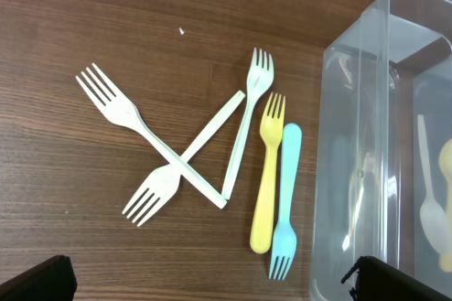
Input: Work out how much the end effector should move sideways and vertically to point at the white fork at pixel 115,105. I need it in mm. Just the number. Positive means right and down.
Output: [-90, -3]
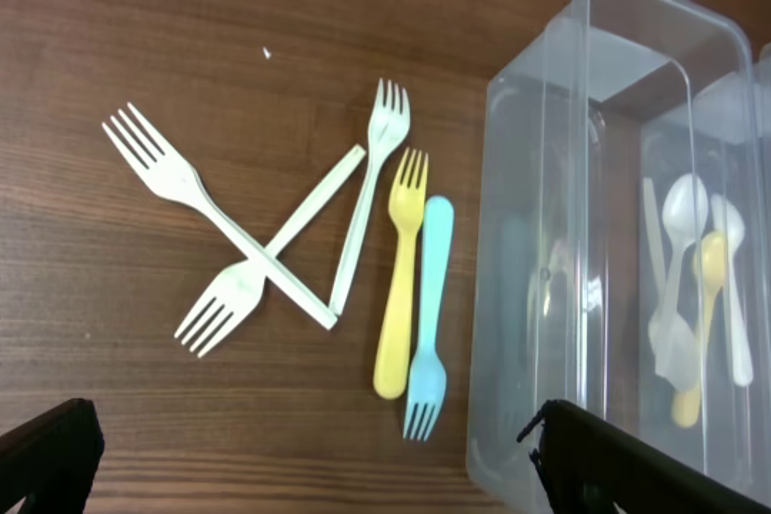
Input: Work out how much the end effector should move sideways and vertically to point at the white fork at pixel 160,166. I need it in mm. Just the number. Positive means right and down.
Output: [-92, -2]
